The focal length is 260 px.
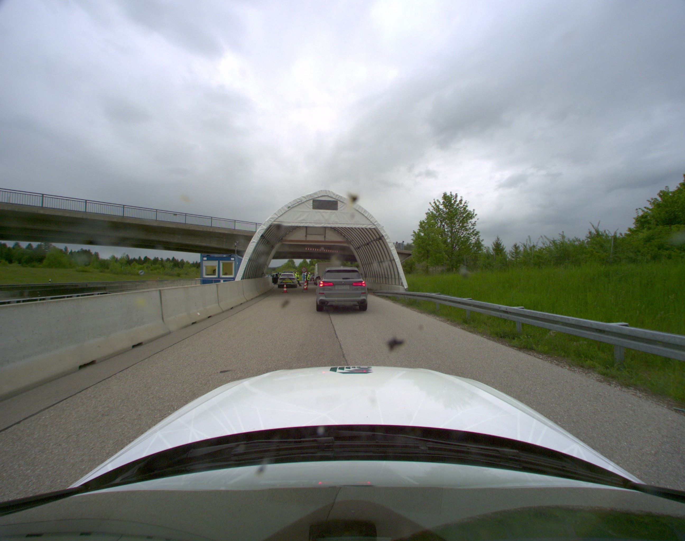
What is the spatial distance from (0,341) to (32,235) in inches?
1382

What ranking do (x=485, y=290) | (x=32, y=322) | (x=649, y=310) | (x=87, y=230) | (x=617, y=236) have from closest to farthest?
(x=32, y=322) → (x=649, y=310) → (x=485, y=290) → (x=617, y=236) → (x=87, y=230)

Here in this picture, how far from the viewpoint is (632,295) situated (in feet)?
20.2

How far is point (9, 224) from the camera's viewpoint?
21.5m

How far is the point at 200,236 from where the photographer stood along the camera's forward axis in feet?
97.6

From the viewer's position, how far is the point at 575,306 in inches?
260

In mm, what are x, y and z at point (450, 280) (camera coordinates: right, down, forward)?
(5861, 666, 14617)

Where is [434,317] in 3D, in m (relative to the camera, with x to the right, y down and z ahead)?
(2.94, 1.62, 8.62)

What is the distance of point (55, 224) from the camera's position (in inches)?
905

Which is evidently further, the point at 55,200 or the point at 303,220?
the point at 55,200

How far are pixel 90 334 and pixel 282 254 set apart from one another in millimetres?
37154

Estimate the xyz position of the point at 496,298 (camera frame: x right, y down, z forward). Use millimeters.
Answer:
(5444, 1068, 9361)

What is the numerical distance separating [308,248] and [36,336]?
114ft

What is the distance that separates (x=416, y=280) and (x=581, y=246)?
8.97 m

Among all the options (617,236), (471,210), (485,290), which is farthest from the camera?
(471,210)

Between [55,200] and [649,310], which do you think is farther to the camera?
[55,200]

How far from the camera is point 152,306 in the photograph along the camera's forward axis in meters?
6.25

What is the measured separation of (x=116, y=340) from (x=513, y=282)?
1232cm

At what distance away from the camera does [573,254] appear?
1357 centimetres

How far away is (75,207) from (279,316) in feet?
86.7

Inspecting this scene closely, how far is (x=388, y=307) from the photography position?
11.0m

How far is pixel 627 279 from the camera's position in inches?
283

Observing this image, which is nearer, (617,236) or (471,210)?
(617,236)
